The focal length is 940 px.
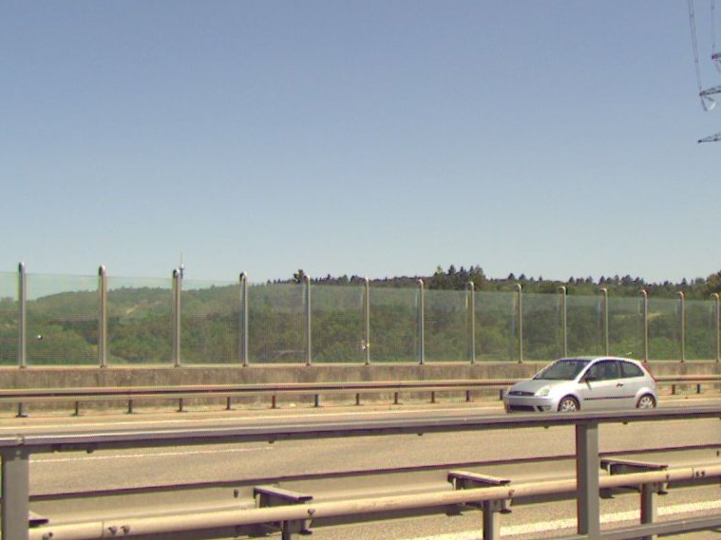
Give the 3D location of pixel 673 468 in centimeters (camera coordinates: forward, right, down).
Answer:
(612, 204, 125)

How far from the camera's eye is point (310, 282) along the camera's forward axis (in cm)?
2697

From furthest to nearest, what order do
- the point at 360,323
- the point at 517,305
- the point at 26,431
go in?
the point at 517,305
the point at 360,323
the point at 26,431

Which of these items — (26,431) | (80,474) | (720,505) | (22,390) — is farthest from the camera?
(22,390)

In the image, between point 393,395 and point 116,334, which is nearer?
point 116,334

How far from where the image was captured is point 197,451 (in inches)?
521

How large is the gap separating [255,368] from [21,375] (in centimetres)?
633

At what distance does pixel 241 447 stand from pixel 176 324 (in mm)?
11239

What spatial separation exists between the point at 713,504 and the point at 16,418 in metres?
16.1

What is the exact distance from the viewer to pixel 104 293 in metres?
23.8

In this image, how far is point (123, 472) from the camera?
1111 centimetres

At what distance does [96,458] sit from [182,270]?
13.0 m

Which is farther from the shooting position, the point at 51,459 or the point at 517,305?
the point at 517,305

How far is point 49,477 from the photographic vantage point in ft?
34.7

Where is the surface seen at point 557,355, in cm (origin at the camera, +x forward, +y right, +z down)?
(3186, 664, 281)

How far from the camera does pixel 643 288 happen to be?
113 ft

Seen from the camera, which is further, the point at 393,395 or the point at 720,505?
the point at 393,395

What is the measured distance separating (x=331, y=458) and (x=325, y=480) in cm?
226

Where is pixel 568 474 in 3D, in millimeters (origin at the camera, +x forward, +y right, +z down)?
(5650, 1259, 1194)

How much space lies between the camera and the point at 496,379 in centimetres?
2896

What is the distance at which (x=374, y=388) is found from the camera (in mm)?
27817

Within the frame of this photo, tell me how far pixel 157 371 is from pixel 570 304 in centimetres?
1513

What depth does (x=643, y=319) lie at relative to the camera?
113 feet
